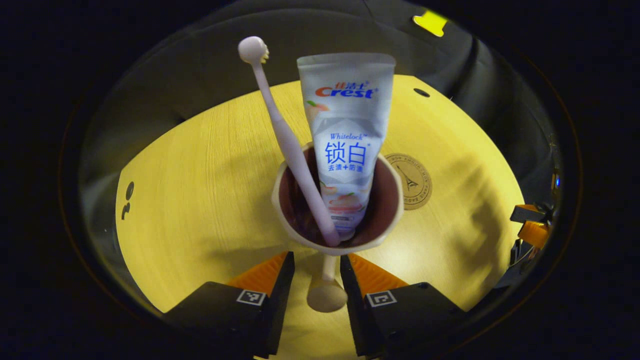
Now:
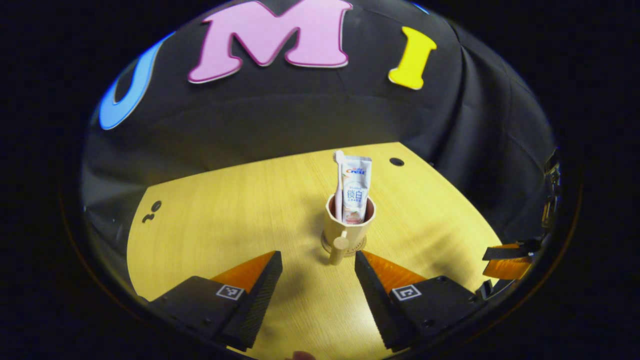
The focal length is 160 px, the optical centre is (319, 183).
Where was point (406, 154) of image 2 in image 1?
[425, 87]
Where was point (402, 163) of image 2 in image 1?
[427, 94]
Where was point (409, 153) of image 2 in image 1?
[428, 87]
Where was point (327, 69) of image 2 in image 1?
out of view
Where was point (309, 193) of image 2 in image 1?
hidden
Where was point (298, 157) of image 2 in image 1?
hidden
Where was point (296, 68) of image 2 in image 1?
out of view
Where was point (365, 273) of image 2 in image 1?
on the gripper
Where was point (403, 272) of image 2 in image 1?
on the gripper
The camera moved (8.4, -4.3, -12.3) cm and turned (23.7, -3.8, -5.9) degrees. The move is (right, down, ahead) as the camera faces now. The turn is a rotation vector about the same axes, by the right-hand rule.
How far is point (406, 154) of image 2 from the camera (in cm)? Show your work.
In image 1: (425, 87)
Lens distortion: too large to triangulate
Depth ≈ 57.6 cm
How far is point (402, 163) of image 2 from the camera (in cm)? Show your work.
In image 1: (427, 94)
Lens distortion: too large to triangulate
Depth ≈ 52.0 cm
